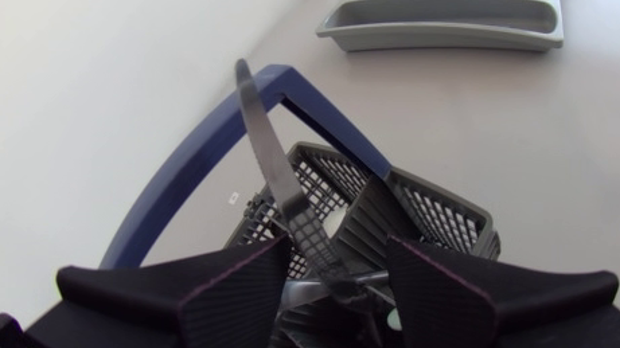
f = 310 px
[request] Let me know the depth of the blue handle at (190, 172). Answer in millimeters.
[reply] 98
[request] For this photo, is pixel (389, 81) or pixel (410, 309) closer to the camera?
[reply] pixel (410, 309)
[request] From pixel (389, 81), how far is the blue handle at (190, 172)? Answer in millimeters.
[reply] 341
[request] Checking: how far is pixel (112, 16) from my camera right now? Answer in millimeters.
[reply] 461
[request] How much distance separates the camera from pixel (365, 110)? Answer in millimeters.
[reply] 376
[request] Which of pixel (427, 259) and pixel (570, 62) is the camera farther from?
[reply] pixel (570, 62)
